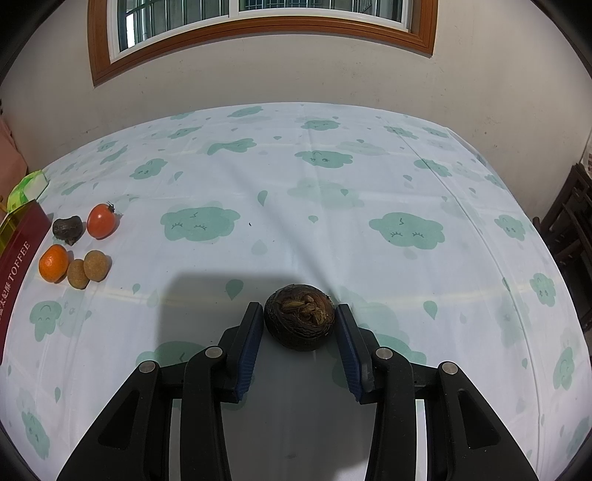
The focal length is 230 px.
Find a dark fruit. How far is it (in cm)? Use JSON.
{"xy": [299, 313], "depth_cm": 10.8}
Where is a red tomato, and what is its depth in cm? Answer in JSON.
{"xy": [101, 218], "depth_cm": 15.2}
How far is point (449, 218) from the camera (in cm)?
18.9
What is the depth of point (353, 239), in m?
0.168
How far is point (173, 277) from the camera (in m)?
0.142
